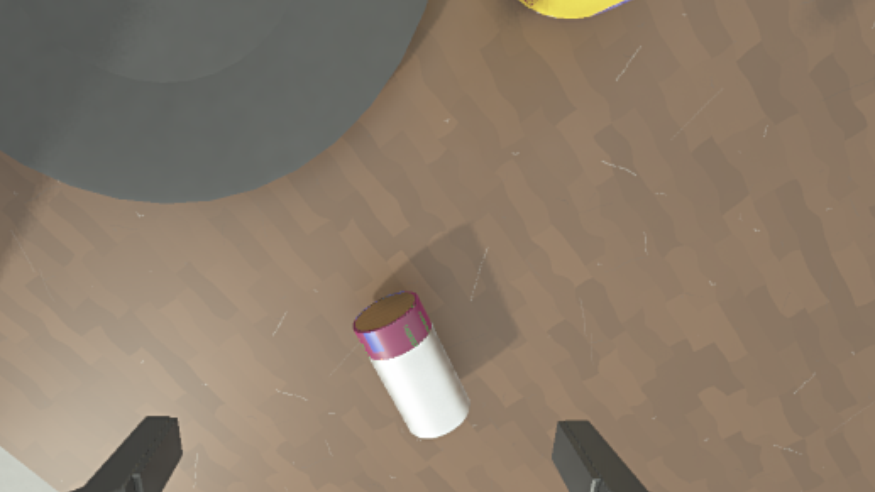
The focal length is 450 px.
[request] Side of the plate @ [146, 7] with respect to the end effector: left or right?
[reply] left
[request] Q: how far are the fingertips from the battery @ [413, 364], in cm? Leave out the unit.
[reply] 7.6
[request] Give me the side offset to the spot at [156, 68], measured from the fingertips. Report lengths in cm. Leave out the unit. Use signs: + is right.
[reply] -8.6
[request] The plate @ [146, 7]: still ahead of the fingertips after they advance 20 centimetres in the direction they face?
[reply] No
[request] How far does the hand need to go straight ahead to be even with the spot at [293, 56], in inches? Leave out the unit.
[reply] 3.7
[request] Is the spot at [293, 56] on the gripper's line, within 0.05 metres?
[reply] No
